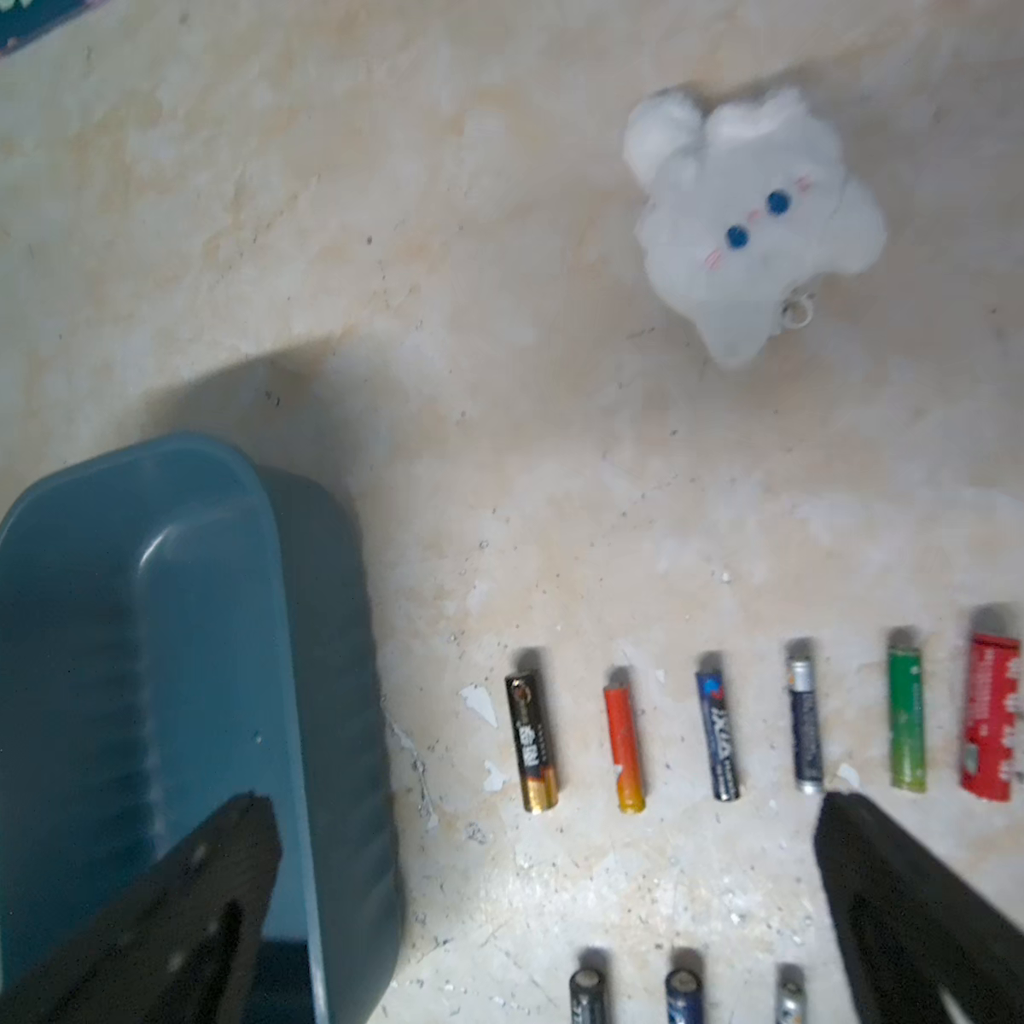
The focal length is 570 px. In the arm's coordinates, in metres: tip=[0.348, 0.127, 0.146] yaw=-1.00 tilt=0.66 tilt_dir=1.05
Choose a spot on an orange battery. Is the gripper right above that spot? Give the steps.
Orange battery: pixel (621, 723)
Where the gripper would land: (653, 684)
Gap right in the image ≈ -0.011 m
Gap up in the image ≈ -0.013 m
Image right, in the arm's axes = (cos(yaw), sin(yaw)) = (cos(-1.00), sin(-1.00)) = (0.540, -0.841)
Image up, in the arm's axes = (-sin(yaw), cos(yaw)) = (0.841, 0.540)
Move = gap right * image right + gap up * image up = -0.011 * (0.540, -0.841) + (-0.013) * (0.841, 0.540) = (-0.017, 0.002) m
New position = tip + move = (0.348, 0.127) + (-0.017, 0.002) = (0.331, 0.129) m
Distance to move = sqrt((-0.017)^2 + 0.002^2) = 0.017 m
Lined up (within 0.02 m)? 0.017 < 0.02, so yes
